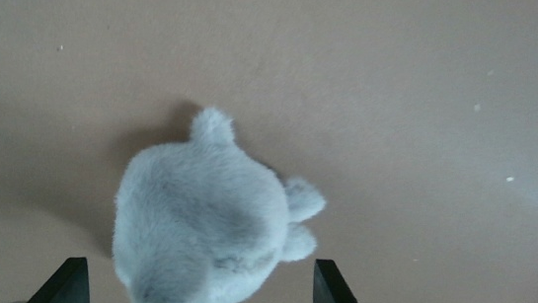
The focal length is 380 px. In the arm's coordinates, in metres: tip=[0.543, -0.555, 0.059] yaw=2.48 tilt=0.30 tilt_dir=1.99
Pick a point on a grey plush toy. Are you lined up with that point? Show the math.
Grey plush toy: at (202, 226)
Where the gripper would land: (201, 281)
Gap right in the image ≈ 0.004 m
Gap up in the image ≈ 0.019 m
Image right, in the arm's axes = (cos(yaw), sin(yaw)) = (cos(2.48), sin(2.48)) = (-0.789, 0.614)
Image up, in the arm's axes = (-sin(yaw), cos(yaw)) = (-0.614, -0.789)
Move = gap right · image right + gap up · image up = 0.004 · (-0.789, 0.614) + 0.019 · (-0.614, -0.789) = (-0.015, -0.013) m
Goal = tip + move = (0.543, -0.555) + (-0.015, -0.013) = (0.528, -0.568) m
Length of the move = √((-0.015)² + (-0.013)²) = 0.01985 m
Lined up (within 0.02 m)? 0.01985 < 0.02, so yes
